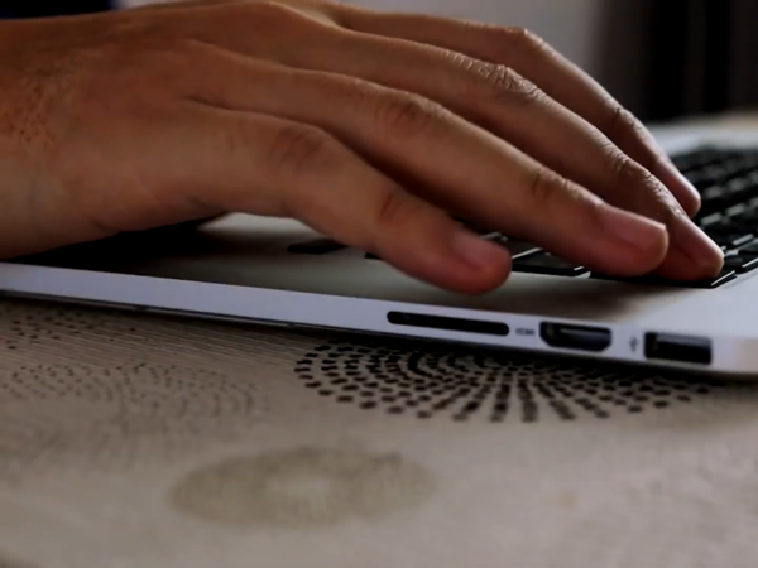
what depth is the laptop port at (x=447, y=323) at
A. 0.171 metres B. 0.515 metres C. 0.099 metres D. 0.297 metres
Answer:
D.
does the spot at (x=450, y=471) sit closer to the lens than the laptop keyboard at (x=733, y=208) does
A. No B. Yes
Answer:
B.
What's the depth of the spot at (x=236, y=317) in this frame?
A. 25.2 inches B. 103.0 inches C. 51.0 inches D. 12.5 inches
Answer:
D.
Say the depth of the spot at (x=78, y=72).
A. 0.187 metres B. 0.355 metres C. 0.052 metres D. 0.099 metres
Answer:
B.
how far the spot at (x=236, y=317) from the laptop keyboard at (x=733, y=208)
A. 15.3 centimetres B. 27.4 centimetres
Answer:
A.
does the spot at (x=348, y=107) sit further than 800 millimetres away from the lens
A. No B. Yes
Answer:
A.
